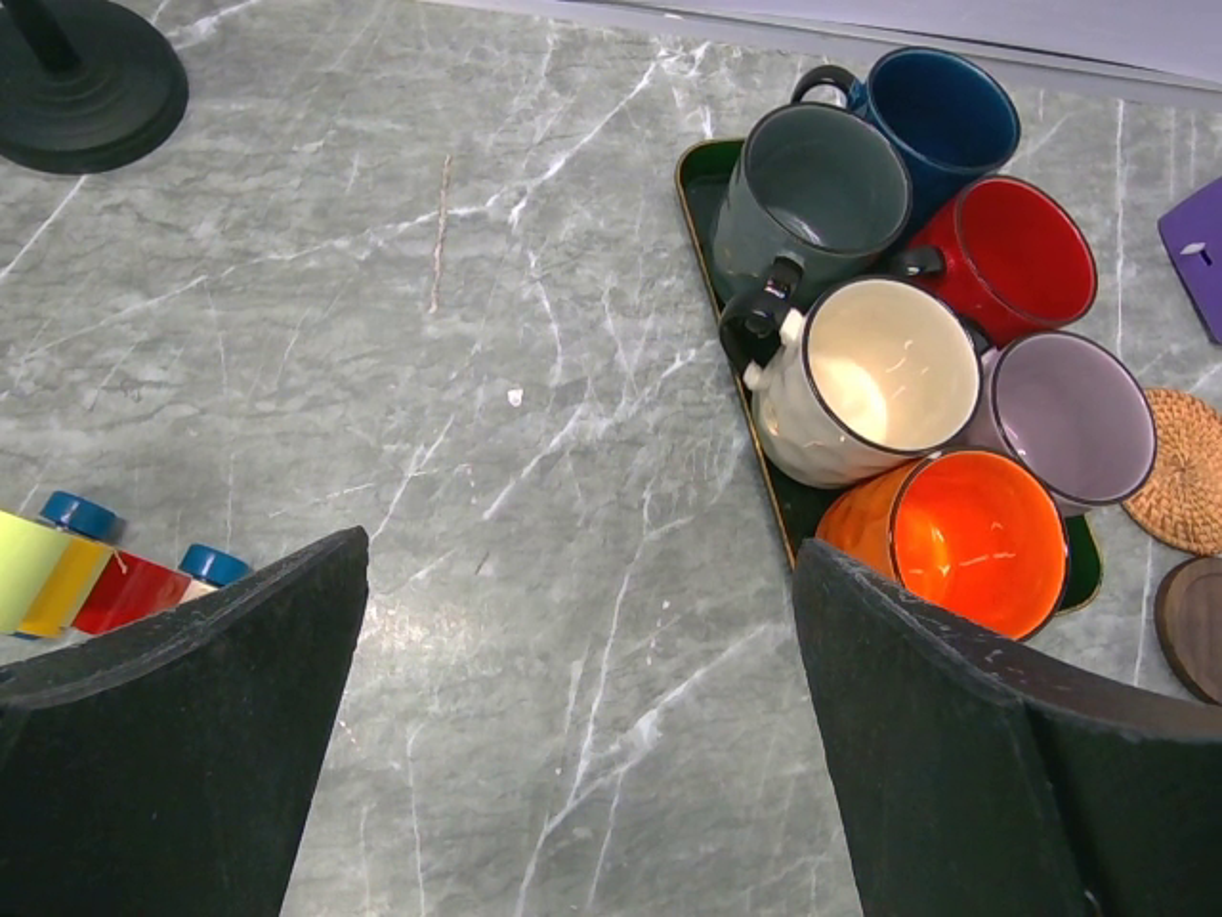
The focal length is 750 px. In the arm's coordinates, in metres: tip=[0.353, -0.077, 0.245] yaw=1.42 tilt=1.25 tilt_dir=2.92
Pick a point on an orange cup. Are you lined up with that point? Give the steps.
Orange cup: pixel (961, 526)
Where the gripper would land if lowered straight down: (505, 665)
Gap right in the image ≈ 0.226 m
Gap up in the image ≈ 0.071 m
Image right, in the arm's axes = (cos(yaw), sin(yaw)) = (cos(1.42), sin(1.42)) = (0.150, 0.989)
Image up, in the arm's axes = (-sin(yaw), cos(yaw)) = (-0.989, 0.150)
Move = gap right × image right + gap up × image up = 0.226 × (0.150, 0.989) + 0.071 × (-0.989, 0.150) = (-0.036, 0.234) m
Goal = tip + move = (0.353, -0.077) + (-0.036, 0.234) = (0.317, 0.157) m
Length of the move = √((-0.036)² + 0.234²) = 0.237 m
Lined up (within 0.02 m)? 0.237 ≥ 0.02, so no
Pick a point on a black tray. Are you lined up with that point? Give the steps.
Black tray: pixel (701, 176)
Where the gripper would land if lowered straight down: (505, 665)
Gap right in the image ≈ 0.102 m
Gap up in the image ≈ 0.293 m
Image right, in the arm's axes = (cos(yaw), sin(yaw)) = (cos(1.42), sin(1.42)) = (0.150, 0.989)
Image up, in the arm's axes = (-sin(yaw), cos(yaw)) = (-0.989, 0.150)
Move = gap right × image right + gap up × image up = 0.102 × (0.150, 0.989) + 0.293 × (-0.989, 0.150) = (-0.274, 0.145) m
Goal = tip + move = (0.353, -0.077) + (-0.274, 0.145) = (0.079, 0.068) m
Length of the move = √((-0.274)² + 0.145²) = 0.310 m
Lined up (within 0.02 m)? 0.310 ≥ 0.02, so no
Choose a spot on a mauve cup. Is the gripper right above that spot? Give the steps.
Mauve cup: pixel (1062, 409)
Where the gripper would land if lowered straight down: (505, 665)
Gap right in the image ≈ 0.285 m
Gap up in the image ≈ 0.133 m
Image right, in the arm's axes = (cos(yaw), sin(yaw)) = (cos(1.42), sin(1.42)) = (0.150, 0.989)
Image up, in the arm's axes = (-sin(yaw), cos(yaw)) = (-0.989, 0.150)
Move = gap right × image right + gap up × image up = 0.285 × (0.150, 0.989) + 0.133 × (-0.989, 0.150) = (-0.089, 0.302) m
Goal = tip + move = (0.353, -0.077) + (-0.089, 0.302) = (0.264, 0.225) m
Length of the move = √((-0.089)² + 0.302²) = 0.315 m
Lined up (within 0.02 m)? 0.315 ≥ 0.02, so no
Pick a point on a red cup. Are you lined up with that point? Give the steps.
Red cup: pixel (1003, 256)
Where the gripper would land if lowered straight down: (505, 665)
Gap right in the image ≈ 0.261 m
Gap up in the image ≈ 0.222 m
Image right, in the arm's axes = (cos(yaw), sin(yaw)) = (cos(1.42), sin(1.42)) = (0.150, 0.989)
Image up, in the arm's axes = (-sin(yaw), cos(yaw)) = (-0.989, 0.150)
Move = gap right × image right + gap up × image up = 0.261 × (0.150, 0.989) + 0.222 × (-0.989, 0.150) = (-0.180, 0.291) m
Goal = tip + move = (0.353, -0.077) + (-0.180, 0.291) = (0.173, 0.214) m
Length of the move = √((-0.180)² + 0.291²) = 0.342 m
Lined up (within 0.02 m)? 0.342 ≥ 0.02, so no
